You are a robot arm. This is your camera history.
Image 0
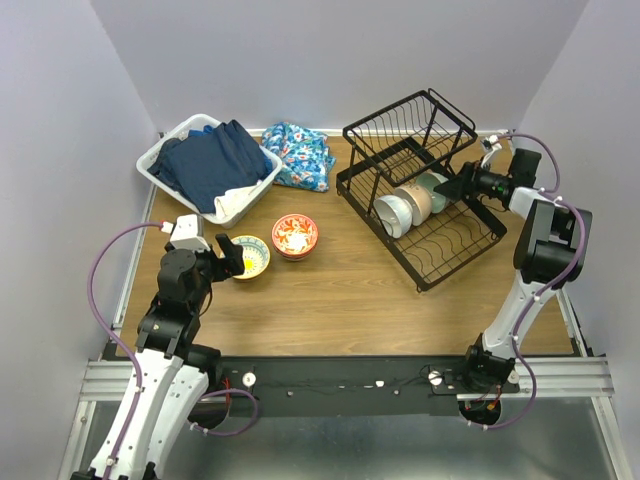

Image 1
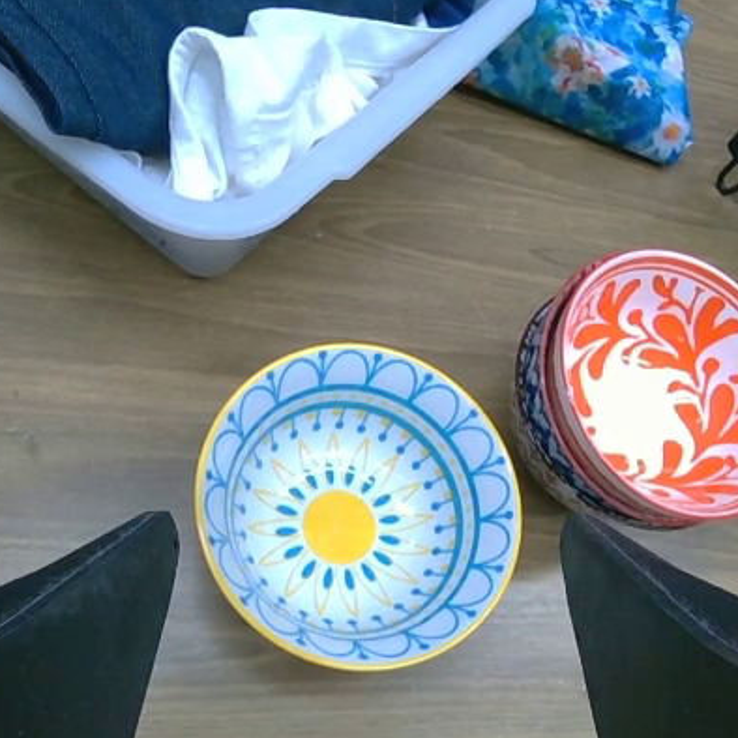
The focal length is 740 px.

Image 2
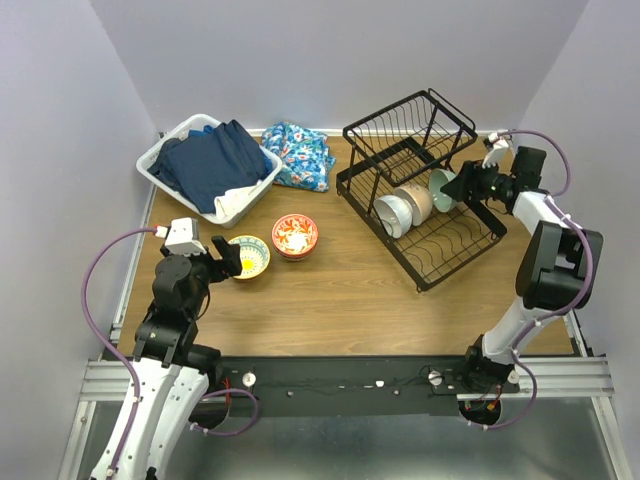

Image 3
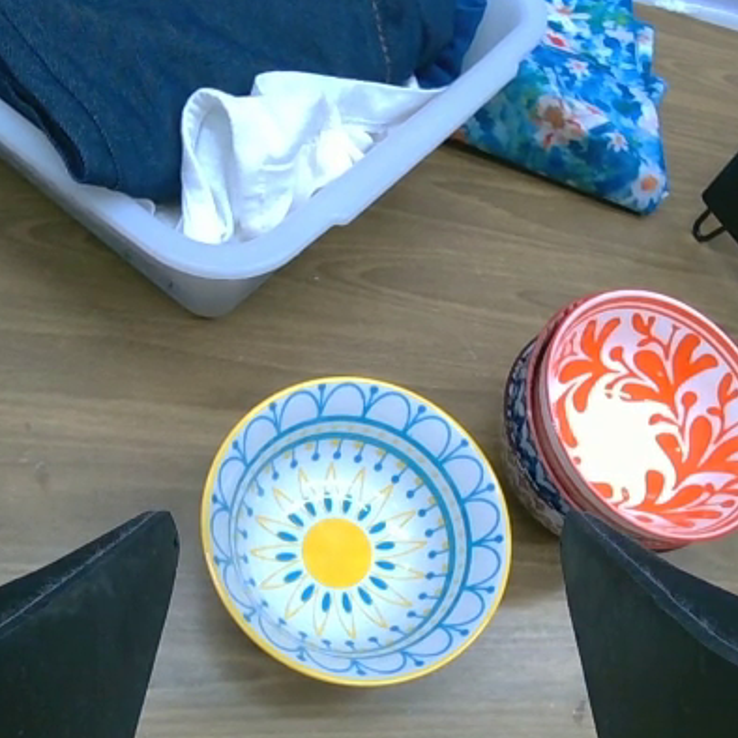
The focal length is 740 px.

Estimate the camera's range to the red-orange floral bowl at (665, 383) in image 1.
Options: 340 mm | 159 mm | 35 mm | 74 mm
340 mm
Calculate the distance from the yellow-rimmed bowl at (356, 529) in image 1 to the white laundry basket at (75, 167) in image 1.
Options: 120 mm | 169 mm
169 mm
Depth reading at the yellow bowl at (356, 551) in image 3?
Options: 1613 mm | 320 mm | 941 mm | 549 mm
320 mm
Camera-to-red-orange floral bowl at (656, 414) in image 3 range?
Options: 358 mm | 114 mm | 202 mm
358 mm
